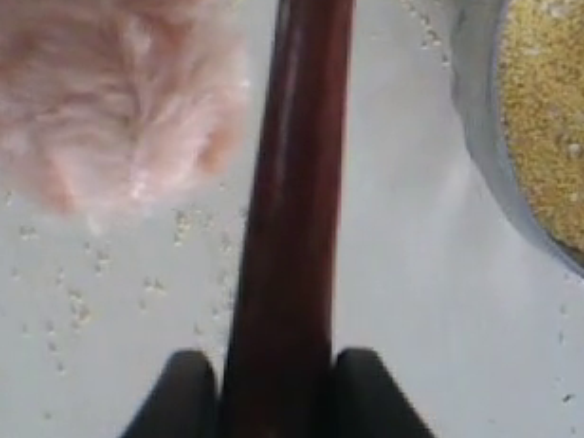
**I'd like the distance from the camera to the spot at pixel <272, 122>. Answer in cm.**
10.5

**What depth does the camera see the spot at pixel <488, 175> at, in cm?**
25.1

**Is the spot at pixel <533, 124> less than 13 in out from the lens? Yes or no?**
yes

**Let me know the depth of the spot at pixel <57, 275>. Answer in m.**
0.276

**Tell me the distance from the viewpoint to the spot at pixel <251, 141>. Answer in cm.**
28.2

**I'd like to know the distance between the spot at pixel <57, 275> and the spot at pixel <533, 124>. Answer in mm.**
143

